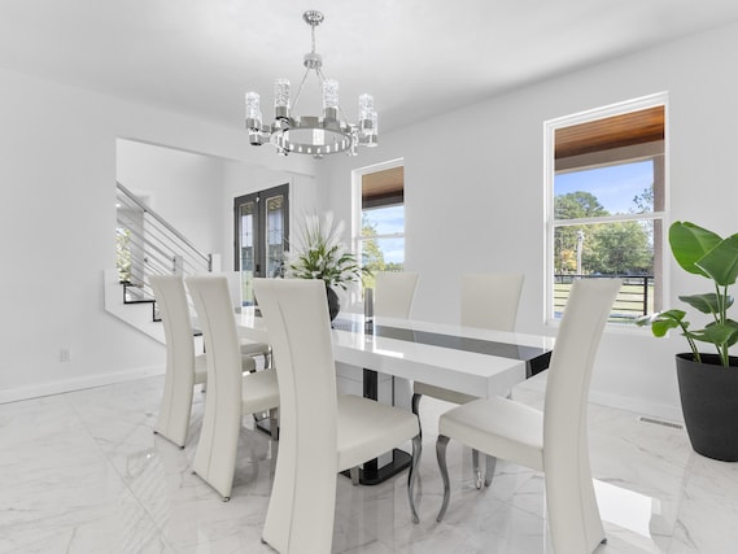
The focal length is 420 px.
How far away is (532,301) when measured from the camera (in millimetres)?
3797

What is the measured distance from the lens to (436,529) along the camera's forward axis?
5.64 feet

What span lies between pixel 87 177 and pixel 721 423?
4.94 metres

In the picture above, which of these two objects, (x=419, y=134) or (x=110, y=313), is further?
(x=419, y=134)

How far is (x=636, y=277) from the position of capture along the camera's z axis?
11.0ft

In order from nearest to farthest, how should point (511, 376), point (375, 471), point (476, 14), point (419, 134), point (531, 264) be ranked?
1. point (511, 376)
2. point (375, 471)
3. point (476, 14)
4. point (531, 264)
5. point (419, 134)

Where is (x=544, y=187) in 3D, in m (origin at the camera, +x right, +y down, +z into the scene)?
(1.53, -0.78, 3.73)

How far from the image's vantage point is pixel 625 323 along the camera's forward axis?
3408 millimetres

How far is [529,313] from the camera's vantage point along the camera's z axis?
3.81m

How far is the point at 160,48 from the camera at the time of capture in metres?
2.93

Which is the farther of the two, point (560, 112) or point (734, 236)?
point (560, 112)

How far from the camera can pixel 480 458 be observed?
7.73ft

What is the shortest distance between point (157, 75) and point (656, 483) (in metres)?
4.33

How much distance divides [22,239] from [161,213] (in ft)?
11.8

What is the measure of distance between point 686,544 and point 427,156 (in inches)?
147

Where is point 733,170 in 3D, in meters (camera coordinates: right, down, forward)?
(2.39, -0.70, 2.85)

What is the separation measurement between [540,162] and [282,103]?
2.42 meters

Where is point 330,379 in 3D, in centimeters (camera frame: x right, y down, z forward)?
(-13, 34, 138)

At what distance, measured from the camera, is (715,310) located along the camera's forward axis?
250cm

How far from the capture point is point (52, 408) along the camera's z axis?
10.2 ft

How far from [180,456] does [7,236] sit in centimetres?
246

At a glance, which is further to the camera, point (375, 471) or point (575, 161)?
point (575, 161)

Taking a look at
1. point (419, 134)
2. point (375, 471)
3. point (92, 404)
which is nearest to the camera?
point (375, 471)
